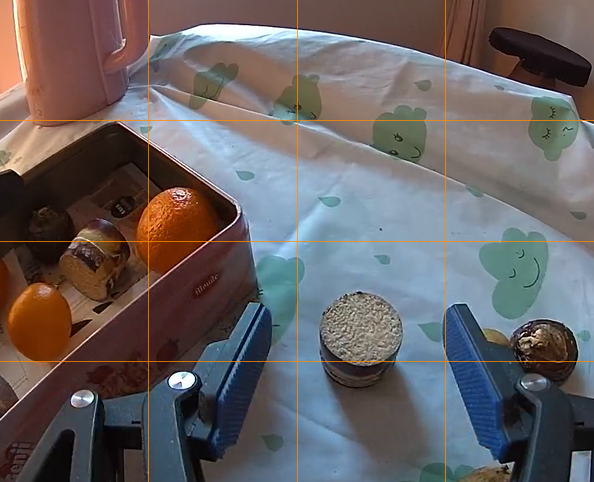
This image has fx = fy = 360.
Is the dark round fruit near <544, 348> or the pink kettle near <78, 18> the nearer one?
the dark round fruit

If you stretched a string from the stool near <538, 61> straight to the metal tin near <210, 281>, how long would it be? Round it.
Best guess: 75 inches.

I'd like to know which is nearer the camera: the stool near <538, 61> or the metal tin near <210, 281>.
The metal tin.

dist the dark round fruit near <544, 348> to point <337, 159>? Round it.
They're about 7 inches apart.

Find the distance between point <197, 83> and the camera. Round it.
That's 13 inches.

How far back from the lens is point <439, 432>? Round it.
The camera is 5 inches from point <439, 432>.

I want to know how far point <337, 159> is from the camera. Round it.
10 inches from the camera.

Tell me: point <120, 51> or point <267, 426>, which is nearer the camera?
Point <267, 426> is closer.

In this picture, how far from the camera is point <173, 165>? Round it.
Close to 7 inches.

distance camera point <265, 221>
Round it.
It's 9 inches away.

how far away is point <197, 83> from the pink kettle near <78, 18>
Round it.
The distance is about 6 inches.

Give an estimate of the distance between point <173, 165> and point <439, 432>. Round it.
That's roughly 7 inches.

